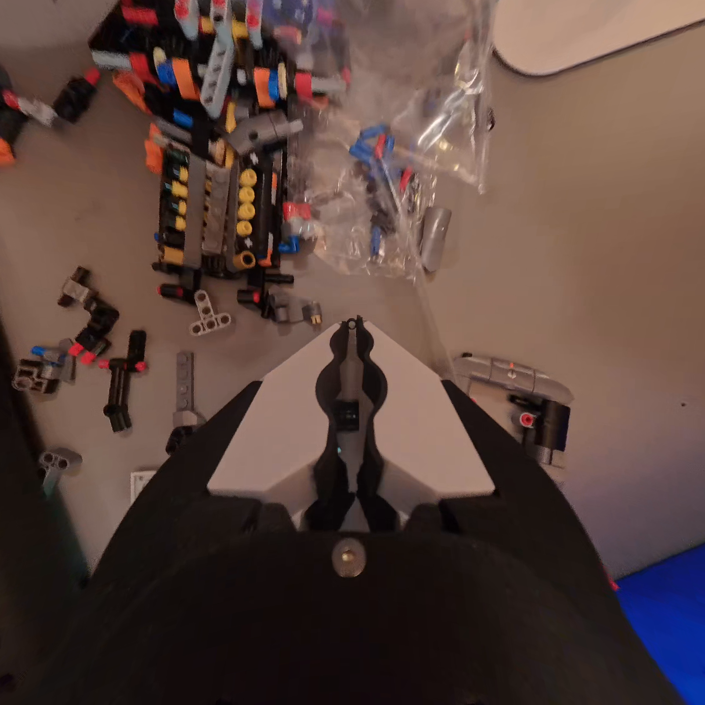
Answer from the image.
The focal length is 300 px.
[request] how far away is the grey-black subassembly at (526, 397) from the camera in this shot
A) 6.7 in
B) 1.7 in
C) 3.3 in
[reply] A) 6.7 in
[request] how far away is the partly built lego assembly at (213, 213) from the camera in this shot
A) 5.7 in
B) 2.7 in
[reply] A) 5.7 in
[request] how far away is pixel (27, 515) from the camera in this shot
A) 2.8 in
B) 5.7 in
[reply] B) 5.7 in
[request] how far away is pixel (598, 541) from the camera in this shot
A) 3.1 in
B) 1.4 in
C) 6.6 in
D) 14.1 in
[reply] C) 6.6 in
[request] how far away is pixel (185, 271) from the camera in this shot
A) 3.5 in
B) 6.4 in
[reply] B) 6.4 in
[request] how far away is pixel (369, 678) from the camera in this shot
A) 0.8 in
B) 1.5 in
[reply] B) 1.5 in
